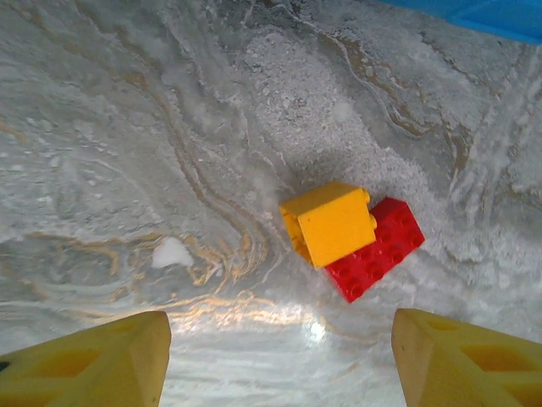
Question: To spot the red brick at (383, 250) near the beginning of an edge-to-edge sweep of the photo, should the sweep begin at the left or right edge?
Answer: Right.

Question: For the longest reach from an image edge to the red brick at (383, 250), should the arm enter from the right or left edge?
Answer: Left.

